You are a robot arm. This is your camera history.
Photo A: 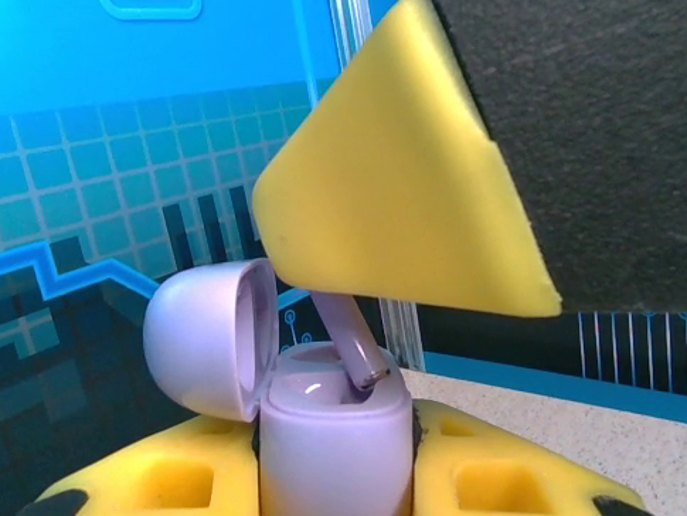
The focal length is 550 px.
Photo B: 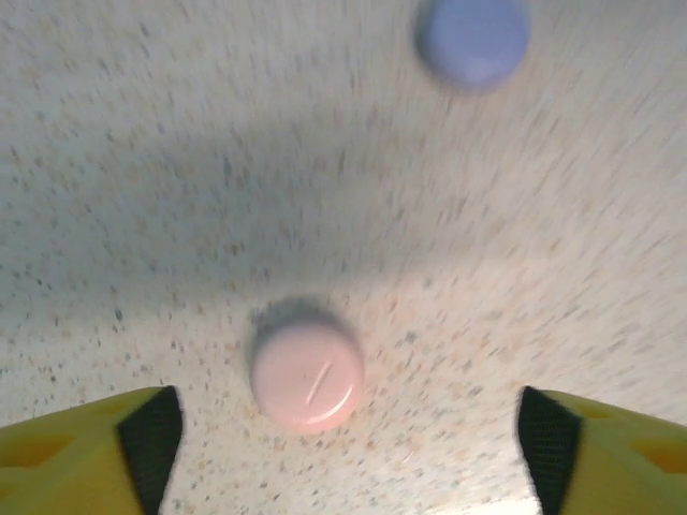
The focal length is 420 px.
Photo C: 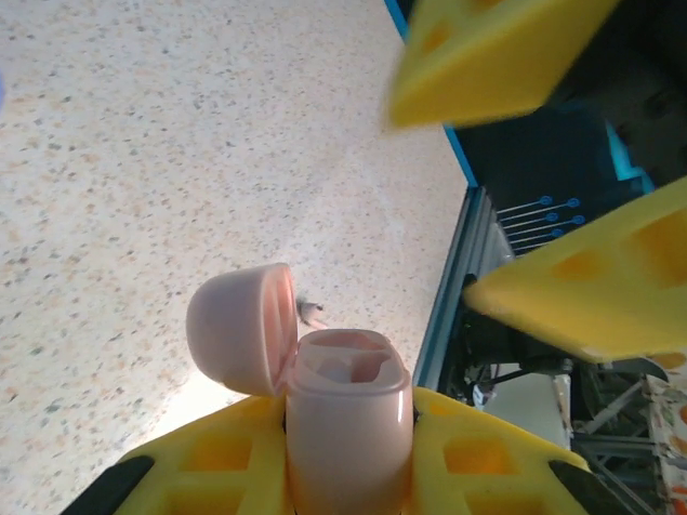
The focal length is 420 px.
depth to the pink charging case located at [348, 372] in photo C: 7.8 cm.
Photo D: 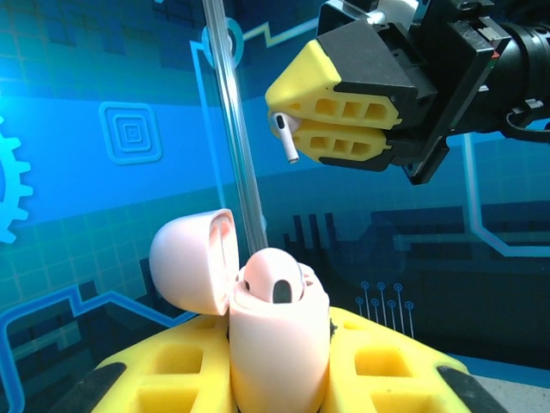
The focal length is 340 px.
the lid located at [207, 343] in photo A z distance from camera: 7.4 cm.
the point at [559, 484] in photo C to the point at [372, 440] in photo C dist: 2.8 cm.
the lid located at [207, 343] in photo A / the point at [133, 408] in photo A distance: 50.9 cm.
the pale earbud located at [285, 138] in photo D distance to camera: 16.5 cm.
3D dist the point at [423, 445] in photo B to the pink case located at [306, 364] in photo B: 6.6 cm.
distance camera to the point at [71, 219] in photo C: 20.6 cm.
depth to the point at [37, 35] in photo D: 52.0 cm.
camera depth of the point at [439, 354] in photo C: 48.5 cm.
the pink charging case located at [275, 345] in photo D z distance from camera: 5.9 cm.
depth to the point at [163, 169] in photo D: 68.8 cm.
